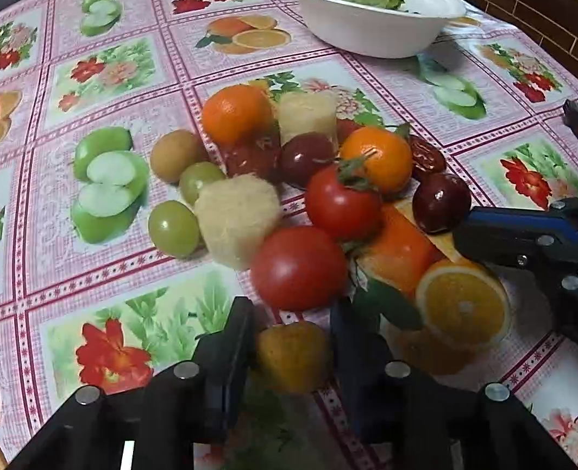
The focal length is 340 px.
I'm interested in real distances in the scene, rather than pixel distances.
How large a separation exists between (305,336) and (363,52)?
0.207 m

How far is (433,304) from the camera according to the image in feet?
0.438

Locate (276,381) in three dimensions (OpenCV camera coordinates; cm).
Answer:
(-0.4, 4.7, 10.1)

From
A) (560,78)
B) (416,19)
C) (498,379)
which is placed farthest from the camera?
(560,78)

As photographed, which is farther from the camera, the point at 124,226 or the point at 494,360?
the point at 124,226

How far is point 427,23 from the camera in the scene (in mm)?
182

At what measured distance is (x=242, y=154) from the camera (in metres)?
0.154

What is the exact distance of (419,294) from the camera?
0.447 ft

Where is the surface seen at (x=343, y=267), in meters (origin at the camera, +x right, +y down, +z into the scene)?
(0.020, 0.012, 0.122)

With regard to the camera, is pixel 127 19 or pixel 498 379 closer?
pixel 498 379

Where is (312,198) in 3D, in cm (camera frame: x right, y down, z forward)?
(0.9, -1.4, 13.2)

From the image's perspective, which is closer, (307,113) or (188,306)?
(188,306)

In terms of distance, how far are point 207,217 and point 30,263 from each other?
10.8 centimetres

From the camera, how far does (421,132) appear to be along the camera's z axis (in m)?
0.192

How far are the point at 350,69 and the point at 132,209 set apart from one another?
17.9 centimetres

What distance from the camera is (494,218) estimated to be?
126mm

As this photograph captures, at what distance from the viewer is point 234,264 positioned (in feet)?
0.445

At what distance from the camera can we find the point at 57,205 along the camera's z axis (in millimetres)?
156

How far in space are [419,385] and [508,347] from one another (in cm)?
8.3

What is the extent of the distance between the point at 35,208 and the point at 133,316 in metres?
0.099

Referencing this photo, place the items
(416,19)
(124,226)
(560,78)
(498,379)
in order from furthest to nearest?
(560,78), (416,19), (124,226), (498,379)

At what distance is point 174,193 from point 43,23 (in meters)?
0.307

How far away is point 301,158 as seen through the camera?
143 mm
